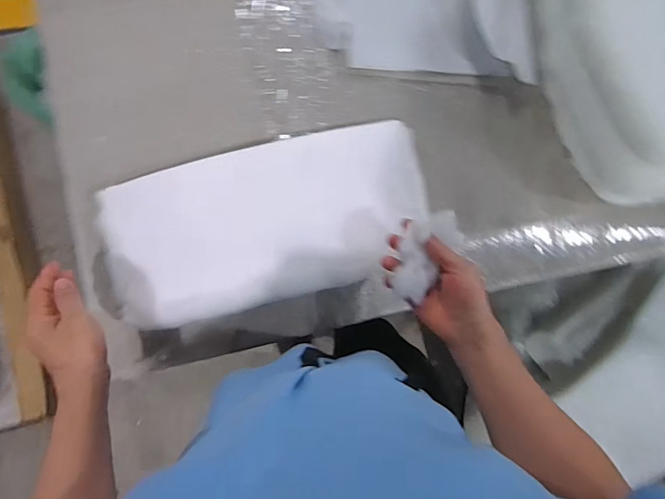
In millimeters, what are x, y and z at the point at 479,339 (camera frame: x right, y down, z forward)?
(167, 102, 470)

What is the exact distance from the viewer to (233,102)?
65.1 centimetres

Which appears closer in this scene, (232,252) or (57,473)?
(57,473)

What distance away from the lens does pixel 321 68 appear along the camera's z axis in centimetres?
67.4

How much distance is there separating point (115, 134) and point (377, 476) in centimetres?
57.9

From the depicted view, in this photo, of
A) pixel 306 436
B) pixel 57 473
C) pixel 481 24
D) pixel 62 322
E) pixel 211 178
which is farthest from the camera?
pixel 481 24

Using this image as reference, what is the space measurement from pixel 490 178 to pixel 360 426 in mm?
527

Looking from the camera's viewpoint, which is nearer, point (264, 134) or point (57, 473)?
point (57, 473)

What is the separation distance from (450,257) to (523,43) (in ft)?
1.336

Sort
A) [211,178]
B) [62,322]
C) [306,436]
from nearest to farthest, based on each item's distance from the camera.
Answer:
1. [306,436]
2. [62,322]
3. [211,178]

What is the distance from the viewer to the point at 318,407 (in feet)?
1.119

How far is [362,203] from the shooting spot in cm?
57.9

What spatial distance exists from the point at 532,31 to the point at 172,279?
681mm

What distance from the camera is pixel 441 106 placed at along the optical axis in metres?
0.708

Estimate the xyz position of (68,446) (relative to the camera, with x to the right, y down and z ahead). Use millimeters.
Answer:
(-257, 192, 404)

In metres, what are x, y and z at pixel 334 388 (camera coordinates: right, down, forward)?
(0.001, 0.129, 0.386)

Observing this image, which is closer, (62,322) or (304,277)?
(62,322)

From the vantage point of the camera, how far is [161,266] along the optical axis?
0.553 m

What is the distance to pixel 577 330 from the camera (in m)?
1.045

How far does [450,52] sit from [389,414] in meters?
0.605

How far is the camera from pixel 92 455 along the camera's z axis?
1.380 ft

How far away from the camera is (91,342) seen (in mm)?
448

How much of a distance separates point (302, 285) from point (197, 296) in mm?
141
